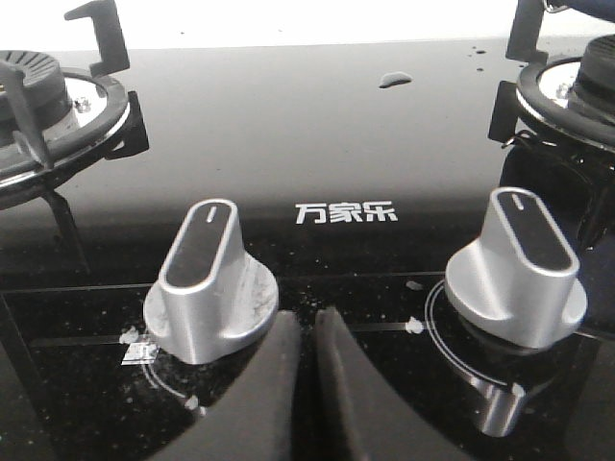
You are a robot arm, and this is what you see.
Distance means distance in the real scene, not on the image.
From the spot at pixel (x=479, y=367) to the spot at pixel (x=528, y=24) it is 0.283 m.
Seen from the camera, the spot at pixel (x=548, y=385) lies at a depth of 0.146 m.
For the spot at pixel (x=372, y=424) versus the spot at pixel (x=200, y=341), the deeper object is the spot at pixel (x=200, y=341).
The spot at pixel (x=49, y=81) is more remote from the camera than the spot at pixel (x=209, y=414) by 0.212 m.
From the camera's viewpoint, the farther of the spot at pixel (x=528, y=24) and the spot at pixel (x=479, y=367) is the spot at pixel (x=528, y=24).
